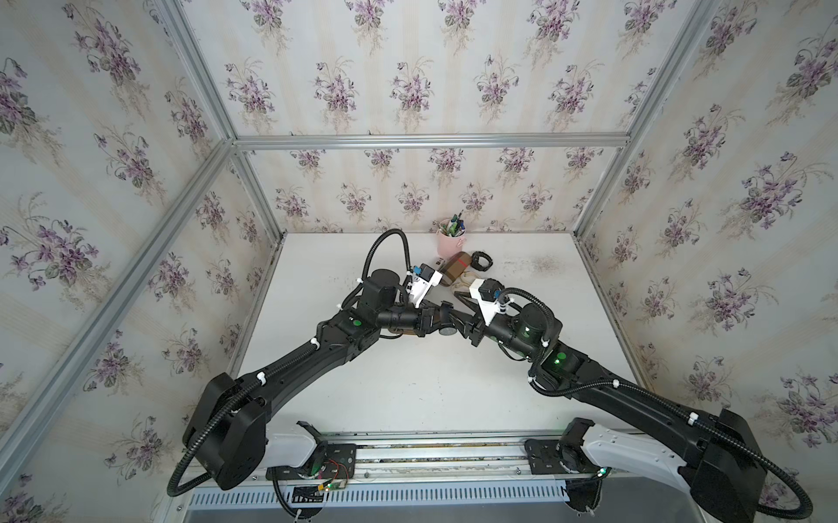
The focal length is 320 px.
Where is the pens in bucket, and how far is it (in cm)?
(455, 227), 107.2 cm
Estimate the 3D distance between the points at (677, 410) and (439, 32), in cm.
90.5
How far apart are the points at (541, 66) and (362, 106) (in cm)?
49.5
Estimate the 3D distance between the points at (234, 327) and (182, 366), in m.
0.214
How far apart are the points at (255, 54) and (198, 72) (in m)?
0.145
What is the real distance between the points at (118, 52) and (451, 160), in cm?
81.1
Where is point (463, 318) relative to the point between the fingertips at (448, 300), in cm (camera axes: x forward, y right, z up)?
-6.4, 2.6, -2.7
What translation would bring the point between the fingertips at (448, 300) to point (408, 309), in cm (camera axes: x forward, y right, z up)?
-3.3, -8.5, -1.4
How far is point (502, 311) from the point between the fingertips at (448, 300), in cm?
13.1
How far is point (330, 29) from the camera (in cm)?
77.5
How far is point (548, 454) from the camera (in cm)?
74.5
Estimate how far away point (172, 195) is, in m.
0.740
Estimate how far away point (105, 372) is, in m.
0.582
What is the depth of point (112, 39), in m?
0.594
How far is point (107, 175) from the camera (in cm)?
59.0
